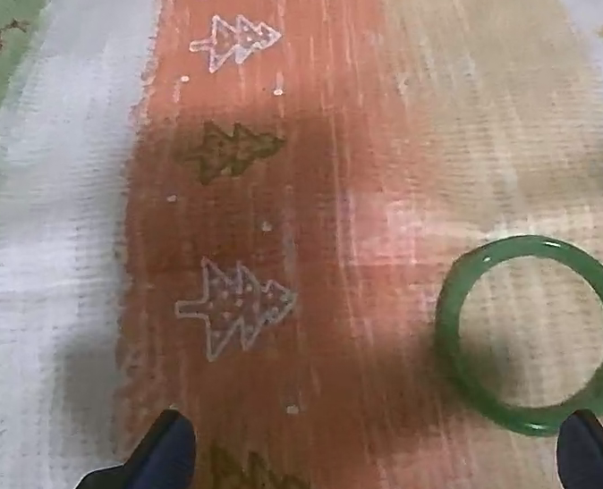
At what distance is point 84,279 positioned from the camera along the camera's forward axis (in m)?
0.19

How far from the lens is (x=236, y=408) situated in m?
0.17

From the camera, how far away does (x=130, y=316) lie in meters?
0.19

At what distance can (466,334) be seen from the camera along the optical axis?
17.8 centimetres

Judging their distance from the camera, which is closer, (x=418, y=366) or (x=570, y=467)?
(x=570, y=467)

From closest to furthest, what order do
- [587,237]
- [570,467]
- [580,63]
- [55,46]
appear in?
[570,467] → [587,237] → [580,63] → [55,46]

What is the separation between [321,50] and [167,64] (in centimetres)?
7.1

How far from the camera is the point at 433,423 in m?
0.17

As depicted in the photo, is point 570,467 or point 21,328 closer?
point 570,467

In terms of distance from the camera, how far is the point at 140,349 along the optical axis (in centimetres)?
18.2

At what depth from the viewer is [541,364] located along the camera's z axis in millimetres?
172

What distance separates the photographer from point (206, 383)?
17.6cm

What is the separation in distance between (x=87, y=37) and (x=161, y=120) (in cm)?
8.0

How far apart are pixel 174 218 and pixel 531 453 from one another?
0.497 feet

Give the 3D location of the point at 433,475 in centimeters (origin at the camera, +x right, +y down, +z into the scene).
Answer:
(4.0, 7.3, 15.8)

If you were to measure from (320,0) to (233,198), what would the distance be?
0.12 m

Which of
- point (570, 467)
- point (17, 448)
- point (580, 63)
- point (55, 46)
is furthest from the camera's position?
point (55, 46)

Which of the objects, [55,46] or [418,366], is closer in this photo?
[418,366]

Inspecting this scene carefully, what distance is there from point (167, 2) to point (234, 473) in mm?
225

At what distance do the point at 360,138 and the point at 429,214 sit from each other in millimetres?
43

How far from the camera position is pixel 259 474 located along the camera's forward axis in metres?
0.16

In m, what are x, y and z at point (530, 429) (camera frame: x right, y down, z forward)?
(0.074, 0.061, 0.162)

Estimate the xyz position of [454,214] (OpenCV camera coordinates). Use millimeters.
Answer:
(56, -11, 198)
